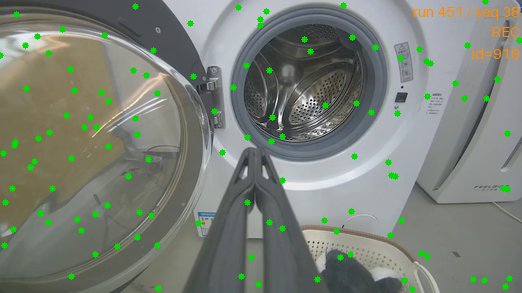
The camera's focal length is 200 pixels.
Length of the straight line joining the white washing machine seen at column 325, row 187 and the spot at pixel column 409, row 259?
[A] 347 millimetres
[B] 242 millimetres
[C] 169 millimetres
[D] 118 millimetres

B

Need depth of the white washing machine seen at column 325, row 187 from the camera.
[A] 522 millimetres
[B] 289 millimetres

A

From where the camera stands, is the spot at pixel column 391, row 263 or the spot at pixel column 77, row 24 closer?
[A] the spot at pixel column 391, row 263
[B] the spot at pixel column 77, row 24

B

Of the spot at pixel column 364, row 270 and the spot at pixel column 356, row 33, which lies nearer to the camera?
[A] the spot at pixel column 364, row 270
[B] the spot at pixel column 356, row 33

B

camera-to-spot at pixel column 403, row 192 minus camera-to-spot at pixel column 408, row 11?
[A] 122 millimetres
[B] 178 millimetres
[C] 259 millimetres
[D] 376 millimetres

B

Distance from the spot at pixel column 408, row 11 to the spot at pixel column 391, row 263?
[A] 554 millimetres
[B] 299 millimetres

A

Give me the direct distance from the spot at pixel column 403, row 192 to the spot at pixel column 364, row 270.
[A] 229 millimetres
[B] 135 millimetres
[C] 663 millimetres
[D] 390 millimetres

A

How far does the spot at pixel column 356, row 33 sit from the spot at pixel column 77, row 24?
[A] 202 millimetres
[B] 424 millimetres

B

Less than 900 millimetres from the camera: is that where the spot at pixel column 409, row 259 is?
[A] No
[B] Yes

B

